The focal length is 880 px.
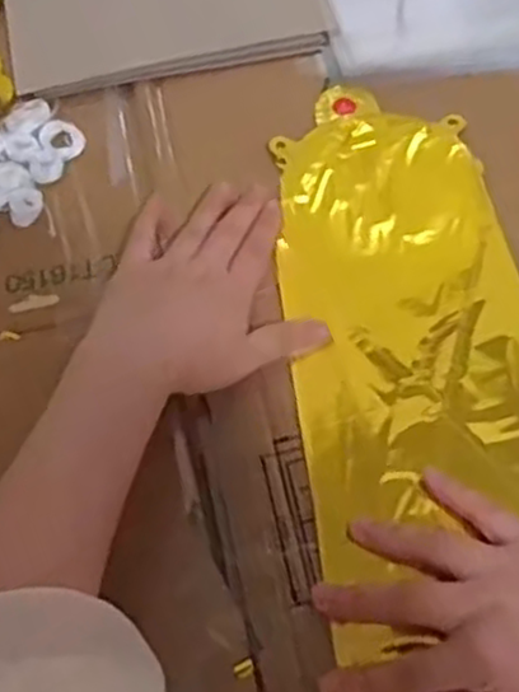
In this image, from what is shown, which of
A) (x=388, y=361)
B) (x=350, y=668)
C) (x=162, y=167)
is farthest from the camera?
(x=162, y=167)

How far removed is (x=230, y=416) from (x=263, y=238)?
0.353 feet

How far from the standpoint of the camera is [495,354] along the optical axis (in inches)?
18.43

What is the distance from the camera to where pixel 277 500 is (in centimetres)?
44.7

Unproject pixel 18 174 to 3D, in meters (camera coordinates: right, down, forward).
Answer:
(-0.147, -0.105, 0.529)

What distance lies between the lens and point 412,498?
0.443m

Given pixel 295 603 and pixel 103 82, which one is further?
pixel 103 82

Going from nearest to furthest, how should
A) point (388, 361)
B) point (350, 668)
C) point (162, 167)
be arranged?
point (350, 668)
point (388, 361)
point (162, 167)

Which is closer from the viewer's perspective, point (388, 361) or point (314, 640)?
point (314, 640)

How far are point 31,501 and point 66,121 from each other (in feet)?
0.898

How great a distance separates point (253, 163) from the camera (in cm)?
52.8

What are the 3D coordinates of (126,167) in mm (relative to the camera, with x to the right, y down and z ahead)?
(-83, -112, 537)

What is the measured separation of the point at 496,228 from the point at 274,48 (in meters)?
0.197

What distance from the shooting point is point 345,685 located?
40.9 centimetres

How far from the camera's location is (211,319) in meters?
0.462

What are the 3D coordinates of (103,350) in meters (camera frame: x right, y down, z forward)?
(-0.076, 0.001, 0.429)

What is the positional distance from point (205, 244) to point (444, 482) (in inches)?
7.10

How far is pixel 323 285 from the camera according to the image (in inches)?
19.43

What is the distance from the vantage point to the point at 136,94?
0.564m

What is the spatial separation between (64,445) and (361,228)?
0.218m

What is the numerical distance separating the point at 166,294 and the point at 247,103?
0.160 m

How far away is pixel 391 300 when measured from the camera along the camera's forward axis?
48.5 centimetres

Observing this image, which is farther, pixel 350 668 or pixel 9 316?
pixel 9 316
